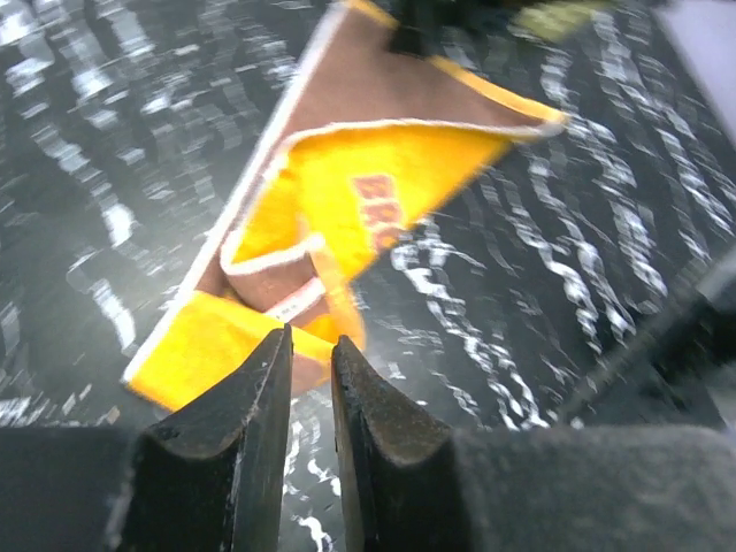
Looking at this photo, what's the depth of the spot at (58,290)? Answer: That's 311 millimetres.
What's the range from the camera to the spot at (697,273)? Answer: I'd estimate 624 millimetres.
Tell me how far into the scene the spot at (271,496) sits, measured from the camera. Answer: Looks like 104 millimetres.
Answer this for the image: the spot at (386,156) closer to the camera than the spot at (666,273)? Yes or no? Answer: yes
